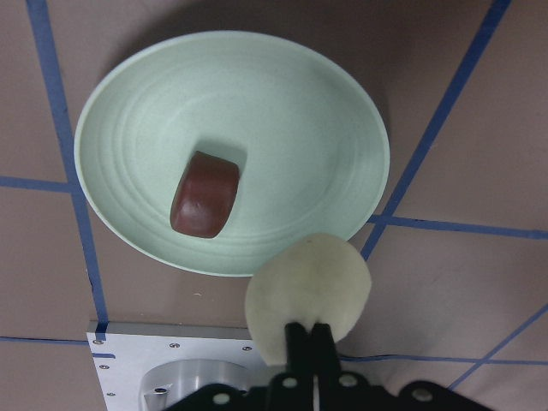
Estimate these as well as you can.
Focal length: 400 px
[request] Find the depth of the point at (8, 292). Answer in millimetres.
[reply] The z-distance from the camera to the point at (8, 292) is 372mm.
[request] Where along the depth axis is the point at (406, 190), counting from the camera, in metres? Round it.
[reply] The z-distance from the camera to the point at (406, 190) is 0.30m.
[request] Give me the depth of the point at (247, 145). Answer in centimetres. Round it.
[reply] The camera is separated from the point at (247, 145) by 27cm.
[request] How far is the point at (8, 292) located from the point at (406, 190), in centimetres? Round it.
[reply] The distance of the point at (8, 292) from the point at (406, 190) is about 37cm.
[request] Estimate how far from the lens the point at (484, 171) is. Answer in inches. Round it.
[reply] The point at (484, 171) appears at a camera distance of 12in.
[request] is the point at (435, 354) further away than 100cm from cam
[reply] no
